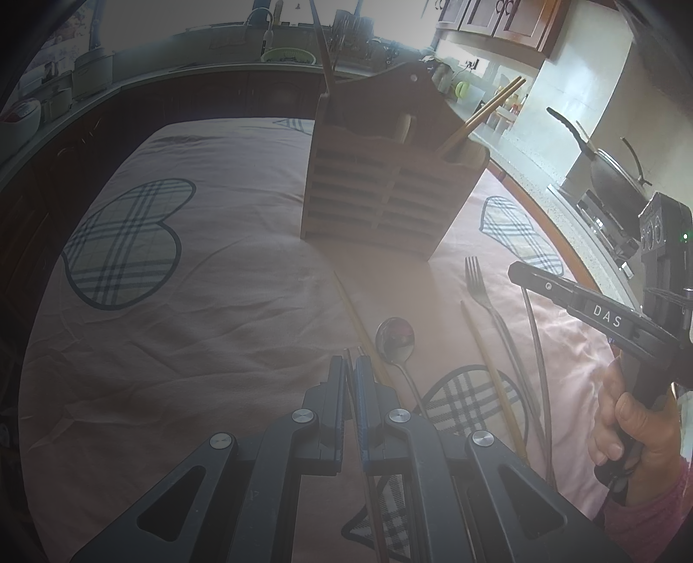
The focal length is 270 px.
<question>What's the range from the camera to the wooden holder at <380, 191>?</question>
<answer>0.218 m.</answer>
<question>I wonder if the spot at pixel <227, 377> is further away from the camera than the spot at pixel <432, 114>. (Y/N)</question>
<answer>N.</answer>
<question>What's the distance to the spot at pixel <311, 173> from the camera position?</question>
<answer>0.205 m.</answer>
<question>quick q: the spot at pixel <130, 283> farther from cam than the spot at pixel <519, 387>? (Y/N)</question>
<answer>N.</answer>
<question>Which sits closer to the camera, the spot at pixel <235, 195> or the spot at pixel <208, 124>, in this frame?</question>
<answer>The spot at pixel <235, 195>.</answer>
